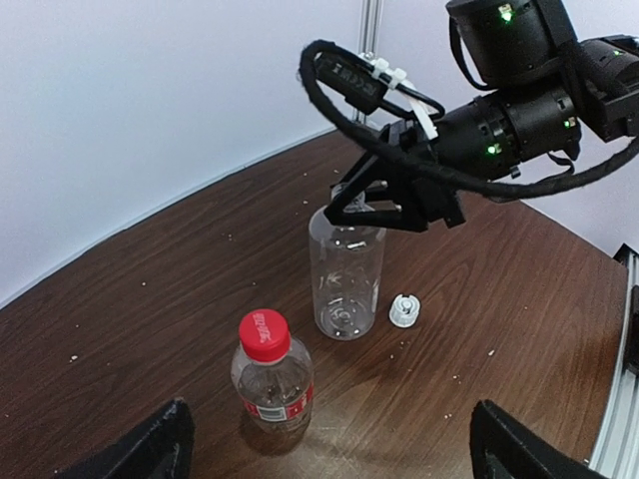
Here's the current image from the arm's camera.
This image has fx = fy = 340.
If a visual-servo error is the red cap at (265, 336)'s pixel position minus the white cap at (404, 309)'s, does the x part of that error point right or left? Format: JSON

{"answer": "left"}

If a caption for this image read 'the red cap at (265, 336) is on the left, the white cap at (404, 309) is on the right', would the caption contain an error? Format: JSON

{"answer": "no"}

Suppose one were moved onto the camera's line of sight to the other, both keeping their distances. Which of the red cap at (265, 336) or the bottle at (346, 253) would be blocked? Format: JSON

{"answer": "the bottle"}

